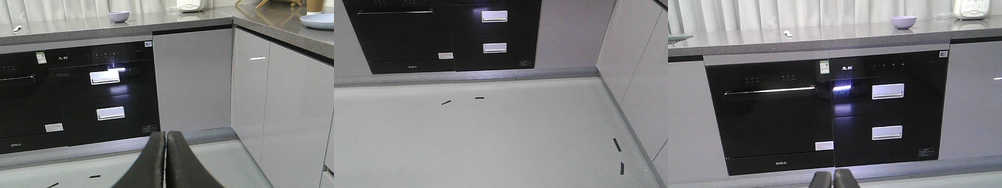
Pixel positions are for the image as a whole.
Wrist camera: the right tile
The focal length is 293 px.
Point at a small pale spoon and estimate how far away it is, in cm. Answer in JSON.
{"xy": [787, 33], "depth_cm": 156.7}
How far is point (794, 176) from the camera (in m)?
1.66
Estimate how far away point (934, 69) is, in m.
1.46
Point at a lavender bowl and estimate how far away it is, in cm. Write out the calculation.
Location: (903, 21)
Endpoints: (891, 22), (915, 22)
Size in pixels = 915 - 891 = 24 px
True size: about 11.7 cm
Depth = focal length * true size / size in pixels = 293 * 11.7 / 24 = 142.8 cm
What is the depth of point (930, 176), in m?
1.71
